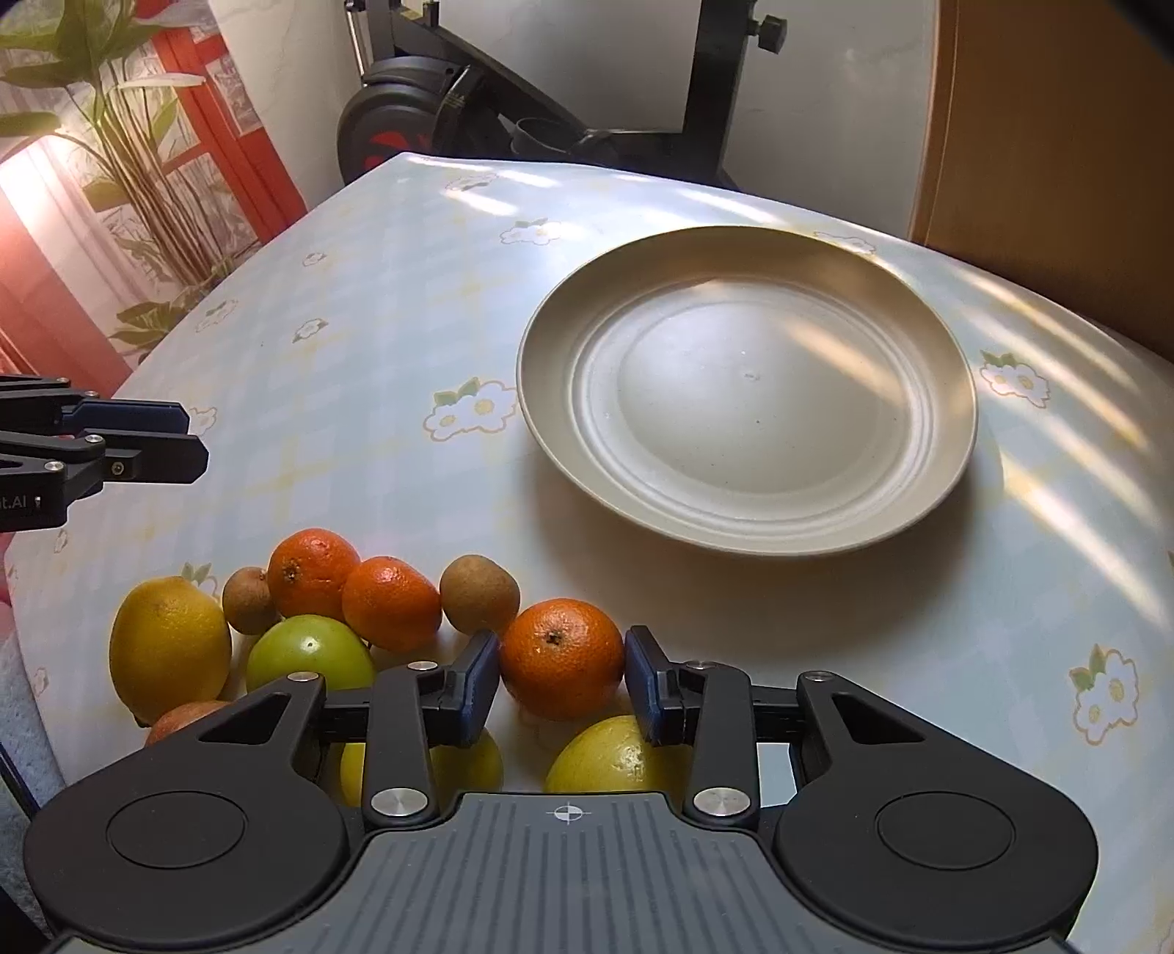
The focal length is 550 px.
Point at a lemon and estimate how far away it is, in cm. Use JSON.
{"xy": [169, 646], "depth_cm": 16.0}
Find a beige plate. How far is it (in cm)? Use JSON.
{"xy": [734, 540], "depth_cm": 17.2}
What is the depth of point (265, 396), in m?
0.30
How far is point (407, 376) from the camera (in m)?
0.28
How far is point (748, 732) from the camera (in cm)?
7.3
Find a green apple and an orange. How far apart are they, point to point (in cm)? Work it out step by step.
Green apple: pixel (309, 654), depth: about 15.2 cm
Orange: pixel (562, 657), depth: about 13.2 cm
Difference in the image plane: about 7.8 cm
Depth difference = 15.2 - 13.2 = 2.0 cm
Distance = sqrt(difference in the image plane^2 + depth difference^2) = sqrt(7.8^2 + 2.0^2) = 8.1 cm
